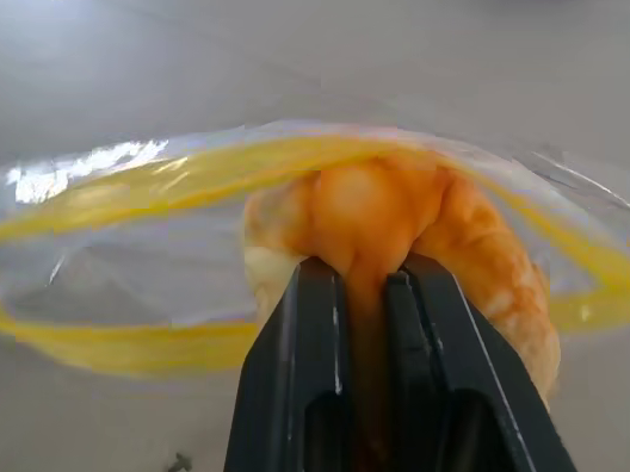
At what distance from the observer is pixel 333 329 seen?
0.066 meters

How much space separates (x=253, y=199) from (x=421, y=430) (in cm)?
5.8

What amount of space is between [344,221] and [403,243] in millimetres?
12

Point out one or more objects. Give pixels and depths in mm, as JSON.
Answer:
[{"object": "orange snack", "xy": [417, 221], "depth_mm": 90}]

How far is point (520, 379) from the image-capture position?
0.062m

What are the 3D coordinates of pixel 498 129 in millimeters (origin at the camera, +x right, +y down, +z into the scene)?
(104, -61, 264)

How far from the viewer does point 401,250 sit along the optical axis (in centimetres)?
8.4

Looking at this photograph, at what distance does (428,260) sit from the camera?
8.6 cm

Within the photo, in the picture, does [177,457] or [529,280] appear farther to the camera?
[177,457]

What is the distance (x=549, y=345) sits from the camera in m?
0.094

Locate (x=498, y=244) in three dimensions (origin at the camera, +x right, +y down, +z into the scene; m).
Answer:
(0.037, 0.002, 0.095)

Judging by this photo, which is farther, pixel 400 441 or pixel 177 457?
pixel 177 457

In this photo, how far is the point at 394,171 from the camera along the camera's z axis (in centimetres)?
9.0

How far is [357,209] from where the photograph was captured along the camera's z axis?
8.1 cm

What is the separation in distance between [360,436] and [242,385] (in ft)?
0.065

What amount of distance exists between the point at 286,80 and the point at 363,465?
288 mm

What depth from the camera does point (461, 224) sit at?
0.314 ft

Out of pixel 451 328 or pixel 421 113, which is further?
pixel 421 113
